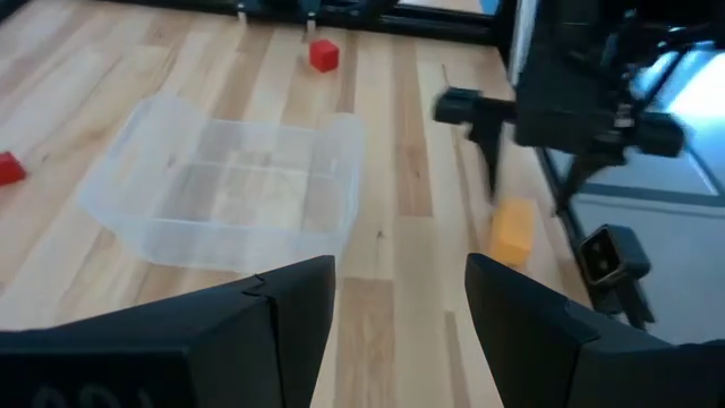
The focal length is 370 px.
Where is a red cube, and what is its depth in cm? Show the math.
Position in the image: (323, 50)
Endpoints: (324, 40), (324, 71)
Apparent size = 71 - 40 = 31 px
Physical size ~ 4.2 cm
Depth = focal length * physical size / apparent size = 370 * 4.2 / 31 = 50.1 cm
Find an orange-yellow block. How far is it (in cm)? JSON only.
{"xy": [512, 230], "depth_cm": 34.6}
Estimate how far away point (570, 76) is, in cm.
24.2
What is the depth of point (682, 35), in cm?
23.3
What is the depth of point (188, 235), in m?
0.268
